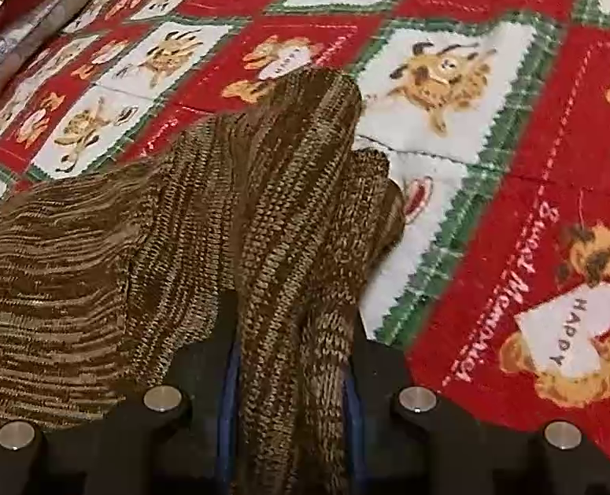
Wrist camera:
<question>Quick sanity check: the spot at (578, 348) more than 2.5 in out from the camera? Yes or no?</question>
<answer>Yes.</answer>
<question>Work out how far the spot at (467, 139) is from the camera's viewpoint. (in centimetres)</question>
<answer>14.5 cm.</answer>
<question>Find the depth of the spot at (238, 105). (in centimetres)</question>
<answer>21.0 cm.</answer>
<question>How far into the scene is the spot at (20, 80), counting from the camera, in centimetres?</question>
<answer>42.0 cm.</answer>
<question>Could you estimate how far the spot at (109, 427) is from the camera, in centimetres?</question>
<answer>6.9 cm.</answer>
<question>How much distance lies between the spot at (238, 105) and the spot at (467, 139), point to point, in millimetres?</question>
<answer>110 mm.</answer>
